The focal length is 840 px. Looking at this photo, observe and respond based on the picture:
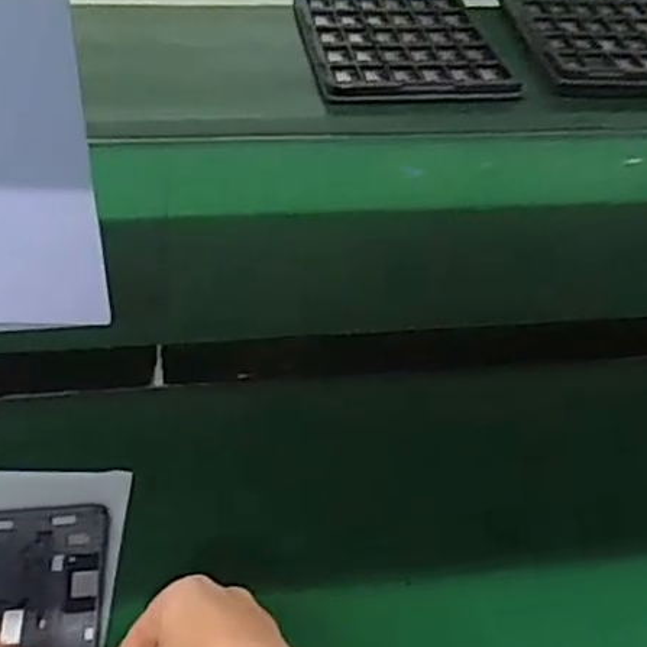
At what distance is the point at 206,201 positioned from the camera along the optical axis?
805 mm

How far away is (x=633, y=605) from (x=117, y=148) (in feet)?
1.999

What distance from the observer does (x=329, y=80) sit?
94.8cm

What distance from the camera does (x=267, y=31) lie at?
39.56 inches

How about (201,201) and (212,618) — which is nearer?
(212,618)

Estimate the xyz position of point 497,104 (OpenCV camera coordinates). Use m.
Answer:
(0.189, -0.237, 0.916)

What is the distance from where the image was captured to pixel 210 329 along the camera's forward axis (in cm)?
79.3

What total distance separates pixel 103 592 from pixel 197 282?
0.360 m

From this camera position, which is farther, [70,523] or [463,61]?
[463,61]

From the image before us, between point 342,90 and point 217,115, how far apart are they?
14.9 cm

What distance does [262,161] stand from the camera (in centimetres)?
85.5

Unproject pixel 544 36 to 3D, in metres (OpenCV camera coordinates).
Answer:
(0.266, -0.343, 1.012)

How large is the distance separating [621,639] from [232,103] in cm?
62.9

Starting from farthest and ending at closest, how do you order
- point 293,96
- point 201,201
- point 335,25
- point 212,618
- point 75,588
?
point 335,25
point 293,96
point 201,201
point 75,588
point 212,618

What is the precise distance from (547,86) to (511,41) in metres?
0.111

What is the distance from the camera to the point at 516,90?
944mm

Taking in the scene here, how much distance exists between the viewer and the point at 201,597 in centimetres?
41.3

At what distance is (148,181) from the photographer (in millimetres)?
810

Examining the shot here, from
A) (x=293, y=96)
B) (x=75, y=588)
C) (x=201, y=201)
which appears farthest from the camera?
(x=293, y=96)

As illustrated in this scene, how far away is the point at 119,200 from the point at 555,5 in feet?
2.209

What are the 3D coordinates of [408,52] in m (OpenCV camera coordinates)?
(0.102, -0.323, 1.015)

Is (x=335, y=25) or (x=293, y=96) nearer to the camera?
(x=293, y=96)

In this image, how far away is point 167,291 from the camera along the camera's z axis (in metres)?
0.786
